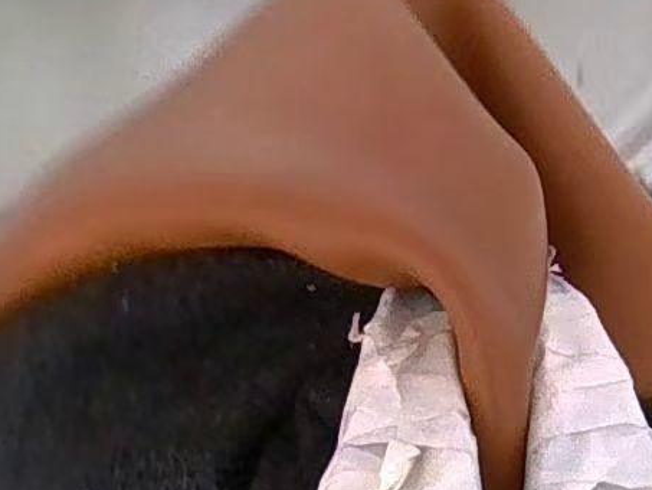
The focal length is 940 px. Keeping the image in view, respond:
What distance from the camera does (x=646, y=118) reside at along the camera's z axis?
83.0 centimetres

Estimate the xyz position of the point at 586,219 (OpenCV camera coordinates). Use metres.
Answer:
(0.043, -0.004, 0.152)

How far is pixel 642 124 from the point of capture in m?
0.836

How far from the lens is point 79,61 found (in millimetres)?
974

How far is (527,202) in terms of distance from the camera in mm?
134

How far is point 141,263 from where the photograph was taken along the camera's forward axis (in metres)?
0.151

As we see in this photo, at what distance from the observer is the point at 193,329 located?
0.146m

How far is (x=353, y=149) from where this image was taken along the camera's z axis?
0.139 metres

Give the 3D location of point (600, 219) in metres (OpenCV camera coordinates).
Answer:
(0.045, -0.004, 0.151)

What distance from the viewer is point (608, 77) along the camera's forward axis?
0.887 meters

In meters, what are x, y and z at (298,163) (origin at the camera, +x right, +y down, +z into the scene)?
(-0.004, -0.012, 0.140)

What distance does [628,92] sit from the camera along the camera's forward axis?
0.847 meters
